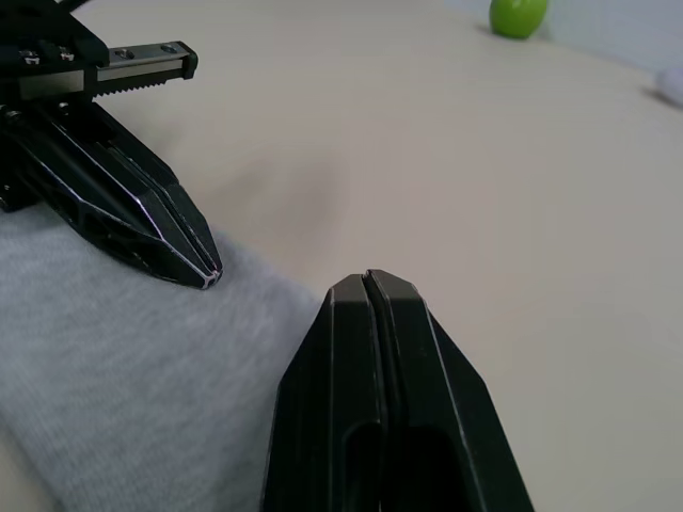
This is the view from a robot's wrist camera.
> Depth to point column 37, row 420, please. In cm, please.
It's about 8.4 cm away.
> Please tell me the depth of point column 46, row 464 as seen from the camera. In cm, please.
Roughly 7.8 cm.
> For this image, determine the depth of point column 57, row 201. In cm, please.
It's 12.2 cm away.
